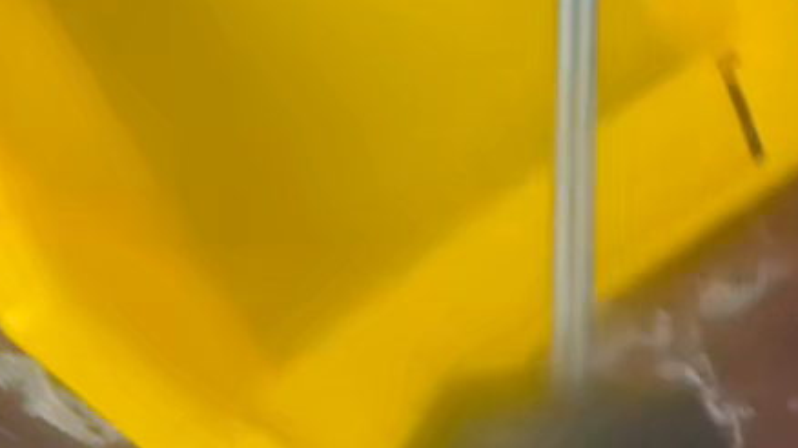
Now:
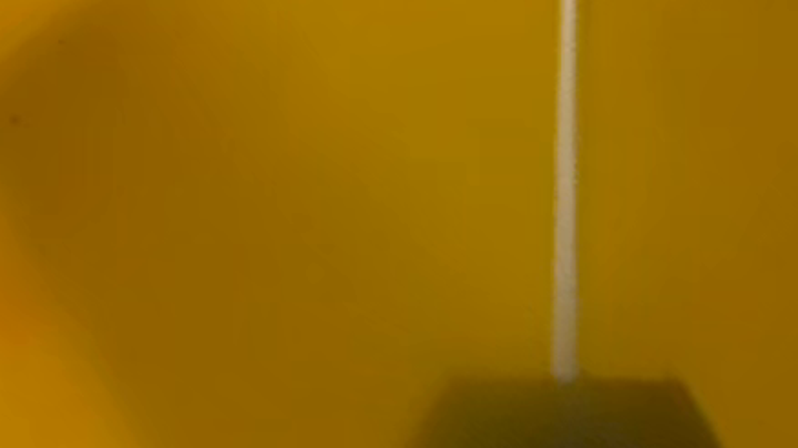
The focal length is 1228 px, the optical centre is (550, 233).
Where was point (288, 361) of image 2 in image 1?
out of view
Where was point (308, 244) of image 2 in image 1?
out of view
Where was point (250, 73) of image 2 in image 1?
out of view
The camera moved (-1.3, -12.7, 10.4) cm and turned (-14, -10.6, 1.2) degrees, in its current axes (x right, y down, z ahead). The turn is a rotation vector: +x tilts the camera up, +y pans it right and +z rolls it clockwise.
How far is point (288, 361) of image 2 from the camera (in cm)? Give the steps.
In image 1: out of view, so can't triangulate
Depth ~ 13.7 cm
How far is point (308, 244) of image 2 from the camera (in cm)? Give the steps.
In image 1: out of view, so can't triangulate
Depth ~ 13.5 cm
